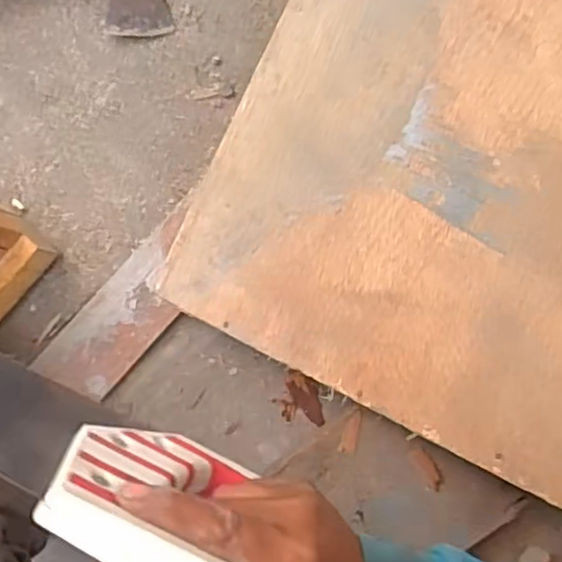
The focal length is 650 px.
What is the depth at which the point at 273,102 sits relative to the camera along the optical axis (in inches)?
21.66

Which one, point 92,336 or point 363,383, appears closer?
point 363,383

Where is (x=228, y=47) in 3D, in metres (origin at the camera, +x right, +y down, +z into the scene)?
(-0.048, -0.221, 0.621)

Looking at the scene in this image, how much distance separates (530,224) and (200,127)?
0.318 meters

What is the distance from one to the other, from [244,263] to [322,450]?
0.185 m

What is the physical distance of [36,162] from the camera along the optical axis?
64.0cm

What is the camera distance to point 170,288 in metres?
0.561

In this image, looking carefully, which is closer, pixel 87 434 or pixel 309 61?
pixel 87 434

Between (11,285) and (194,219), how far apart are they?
0.603 ft

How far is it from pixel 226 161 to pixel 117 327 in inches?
7.69

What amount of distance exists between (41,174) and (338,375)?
346mm

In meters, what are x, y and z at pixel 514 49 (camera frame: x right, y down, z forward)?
(0.190, -0.188, 0.510)

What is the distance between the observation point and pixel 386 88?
531 millimetres

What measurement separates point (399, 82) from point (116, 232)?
0.984ft

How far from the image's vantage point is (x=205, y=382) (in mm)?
634

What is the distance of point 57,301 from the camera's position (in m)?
0.644

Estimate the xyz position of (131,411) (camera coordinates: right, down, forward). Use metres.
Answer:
(-0.142, 0.126, 0.640)

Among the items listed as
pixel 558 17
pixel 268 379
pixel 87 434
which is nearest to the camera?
pixel 87 434

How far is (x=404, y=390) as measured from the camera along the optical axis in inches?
20.46

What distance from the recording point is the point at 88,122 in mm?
634

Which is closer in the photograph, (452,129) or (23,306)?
(452,129)

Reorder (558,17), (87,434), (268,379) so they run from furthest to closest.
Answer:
(268,379)
(558,17)
(87,434)

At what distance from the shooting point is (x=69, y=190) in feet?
2.097
